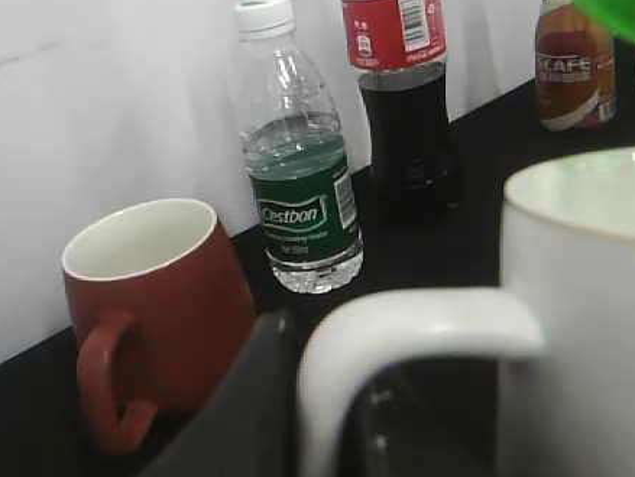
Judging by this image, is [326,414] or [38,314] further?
[38,314]

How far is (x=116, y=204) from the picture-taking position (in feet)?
1.482

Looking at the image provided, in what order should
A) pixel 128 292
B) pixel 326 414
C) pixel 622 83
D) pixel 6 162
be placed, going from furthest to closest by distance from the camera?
pixel 622 83 > pixel 6 162 > pixel 128 292 > pixel 326 414

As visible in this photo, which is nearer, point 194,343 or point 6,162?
point 194,343

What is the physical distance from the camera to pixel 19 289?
0.429 metres

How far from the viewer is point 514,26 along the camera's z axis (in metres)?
0.630

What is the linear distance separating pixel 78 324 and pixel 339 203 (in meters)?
0.155

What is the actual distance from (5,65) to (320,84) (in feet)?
0.581

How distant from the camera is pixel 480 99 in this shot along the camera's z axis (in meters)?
0.627

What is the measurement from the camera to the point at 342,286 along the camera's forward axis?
1.394ft

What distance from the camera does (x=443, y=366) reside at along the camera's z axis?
345mm

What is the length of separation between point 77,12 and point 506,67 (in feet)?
1.280

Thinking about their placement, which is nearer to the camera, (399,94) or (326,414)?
(326,414)

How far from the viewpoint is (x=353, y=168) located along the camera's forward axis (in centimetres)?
55.3

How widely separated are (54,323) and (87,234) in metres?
0.108

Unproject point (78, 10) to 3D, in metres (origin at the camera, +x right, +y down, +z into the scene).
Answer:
(-0.140, -0.133, 0.404)

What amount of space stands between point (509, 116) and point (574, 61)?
0.286 feet

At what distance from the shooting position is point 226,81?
0.476 metres

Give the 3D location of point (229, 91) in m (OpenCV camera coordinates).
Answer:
(-0.060, -0.100, 0.479)

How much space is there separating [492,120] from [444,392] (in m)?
0.323

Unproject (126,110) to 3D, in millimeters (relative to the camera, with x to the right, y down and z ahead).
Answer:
(-120, -80, 439)

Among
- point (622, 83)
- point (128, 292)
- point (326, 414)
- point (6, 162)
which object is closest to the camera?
point (326, 414)

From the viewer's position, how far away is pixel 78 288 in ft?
1.065
